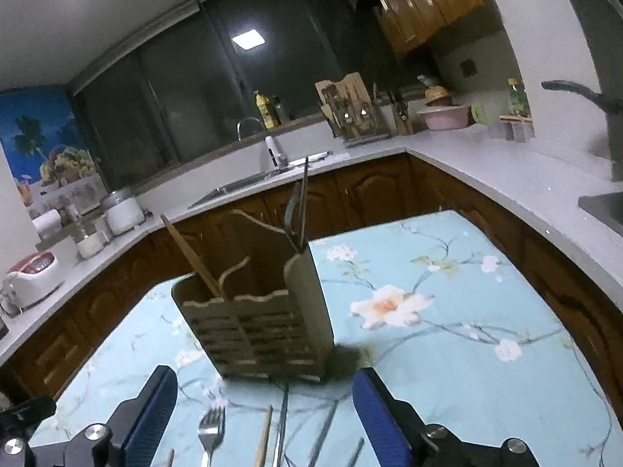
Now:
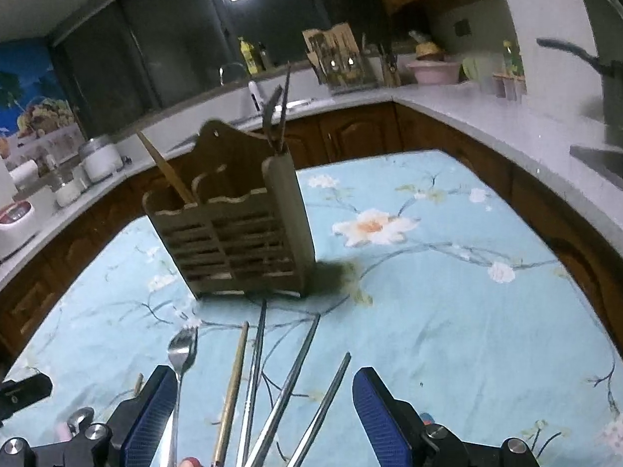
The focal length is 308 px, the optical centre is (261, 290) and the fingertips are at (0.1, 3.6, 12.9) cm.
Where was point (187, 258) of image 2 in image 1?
[215, 344]
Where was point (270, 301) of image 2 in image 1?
[292, 386]
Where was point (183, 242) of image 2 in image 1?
[210, 330]
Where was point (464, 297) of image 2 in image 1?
[473, 379]
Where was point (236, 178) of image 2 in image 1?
[259, 270]
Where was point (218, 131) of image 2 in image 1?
[241, 223]
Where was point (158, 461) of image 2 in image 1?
out of view
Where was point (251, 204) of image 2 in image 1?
[274, 304]
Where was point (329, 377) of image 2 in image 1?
[344, 461]
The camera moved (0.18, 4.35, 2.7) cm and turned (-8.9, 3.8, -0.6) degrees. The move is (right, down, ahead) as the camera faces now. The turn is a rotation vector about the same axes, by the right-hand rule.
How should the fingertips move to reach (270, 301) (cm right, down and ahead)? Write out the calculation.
In image 1: (292, 386)
Lens distortion: too large to triangulate
Estimated depth ≈ 32.5 cm
Right of the camera = (x − centre x) × depth ÷ focal length = (270 − 261) × 32.5 ÷ 308 = 0.9 cm
Down from the camera = (y − centre y) × depth ÷ focal length = (301 − 290) × 32.5 ÷ 308 = 1.2 cm
From the fingertips = (right, down, depth) − fingertips = (0.9, 1.2, 32.5) − (0.1, 3.6, 12.9) = (0.8, -2.4, 19.6) cm
If I closed now, would that point be between the fingertips? no
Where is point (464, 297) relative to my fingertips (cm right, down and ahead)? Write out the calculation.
In image 1: (473, 379)
Lens distortion: too large to triangulate
Estimated depth ≈ 23.6 cm
Right of the camera ≈ 18.5 cm
Down from the camera ≈ 0.7 cm
From the fingertips = (right, down, depth) − fingertips = (18.5, 0.7, 23.6) − (0.1, 3.6, 12.9) = (18.4, -2.9, 10.7) cm
If I closed now, would that point be between the fingertips? no
